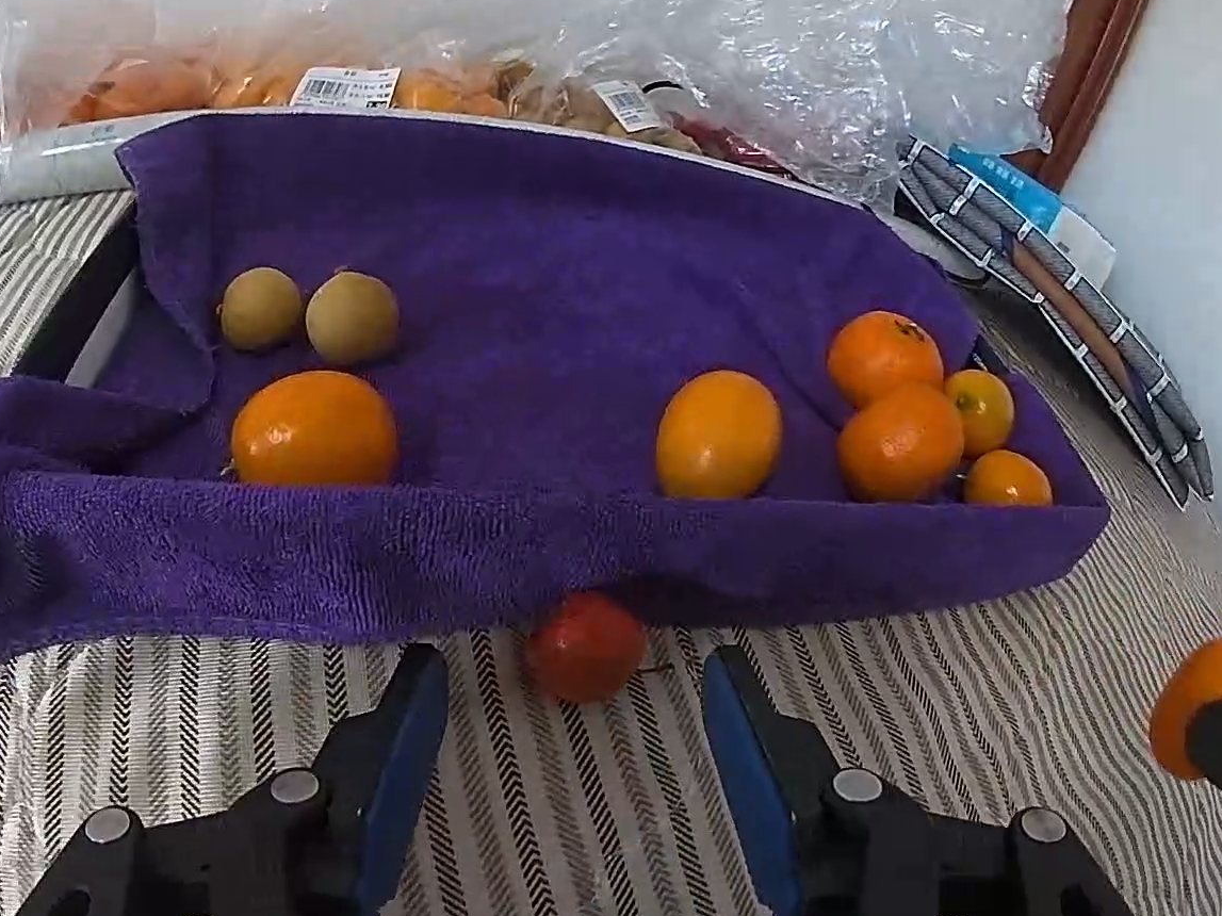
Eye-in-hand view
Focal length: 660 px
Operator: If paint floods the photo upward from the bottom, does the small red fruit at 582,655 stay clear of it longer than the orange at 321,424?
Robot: no
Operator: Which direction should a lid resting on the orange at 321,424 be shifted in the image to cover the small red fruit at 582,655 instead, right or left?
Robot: right
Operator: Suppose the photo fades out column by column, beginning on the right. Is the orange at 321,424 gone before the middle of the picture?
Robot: no
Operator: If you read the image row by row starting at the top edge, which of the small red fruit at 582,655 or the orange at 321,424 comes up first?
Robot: the orange
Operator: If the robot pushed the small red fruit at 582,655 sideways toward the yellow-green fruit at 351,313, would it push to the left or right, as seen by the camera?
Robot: left
